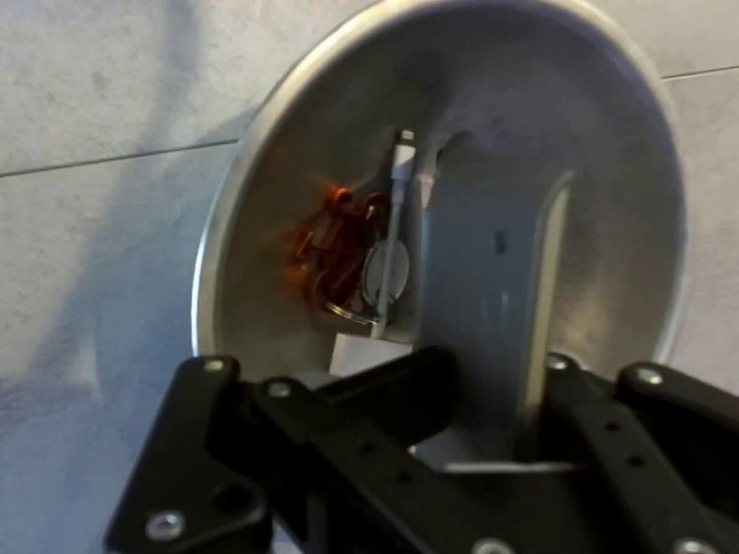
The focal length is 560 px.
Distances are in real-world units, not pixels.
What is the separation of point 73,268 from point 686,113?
0.321m

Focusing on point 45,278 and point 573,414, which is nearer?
point 573,414

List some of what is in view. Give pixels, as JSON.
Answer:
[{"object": "calculator", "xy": [484, 254]}, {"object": "white block", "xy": [368, 354]}, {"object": "white cable", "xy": [400, 181]}]

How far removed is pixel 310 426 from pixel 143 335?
0.434 feet

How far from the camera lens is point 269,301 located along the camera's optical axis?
215 millimetres

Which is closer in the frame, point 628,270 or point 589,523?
point 589,523

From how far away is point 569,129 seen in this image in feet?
0.702

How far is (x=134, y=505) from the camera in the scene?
0.276 feet

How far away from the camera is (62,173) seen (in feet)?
0.628

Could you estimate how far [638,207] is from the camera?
0.225 metres

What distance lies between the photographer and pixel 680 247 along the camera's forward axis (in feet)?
0.736

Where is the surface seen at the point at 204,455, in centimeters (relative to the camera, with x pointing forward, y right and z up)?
(9.5, -2.8, -3.1)

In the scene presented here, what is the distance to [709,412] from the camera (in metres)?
0.110

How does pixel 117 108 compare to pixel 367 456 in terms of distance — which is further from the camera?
pixel 117 108

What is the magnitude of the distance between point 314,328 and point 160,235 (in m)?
0.071

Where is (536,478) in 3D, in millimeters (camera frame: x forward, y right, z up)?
(94, 27, -33)

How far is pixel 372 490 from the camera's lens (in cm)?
8.5

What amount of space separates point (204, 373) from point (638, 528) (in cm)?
8.7
